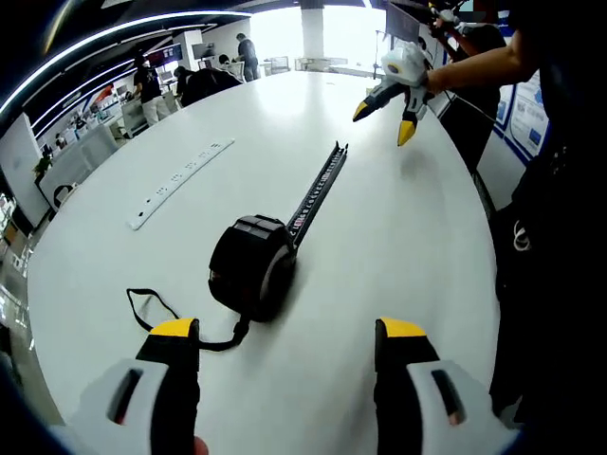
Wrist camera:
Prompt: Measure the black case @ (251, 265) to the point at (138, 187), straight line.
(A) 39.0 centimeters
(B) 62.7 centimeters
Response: A

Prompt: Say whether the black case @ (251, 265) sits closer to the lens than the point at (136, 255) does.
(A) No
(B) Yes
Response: B

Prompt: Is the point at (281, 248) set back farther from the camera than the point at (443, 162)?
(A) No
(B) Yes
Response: A

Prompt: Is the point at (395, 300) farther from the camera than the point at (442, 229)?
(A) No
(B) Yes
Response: A

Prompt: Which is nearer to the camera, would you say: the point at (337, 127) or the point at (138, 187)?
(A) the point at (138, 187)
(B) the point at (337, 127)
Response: A

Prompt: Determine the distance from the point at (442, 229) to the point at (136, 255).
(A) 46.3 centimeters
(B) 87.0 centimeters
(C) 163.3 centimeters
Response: A

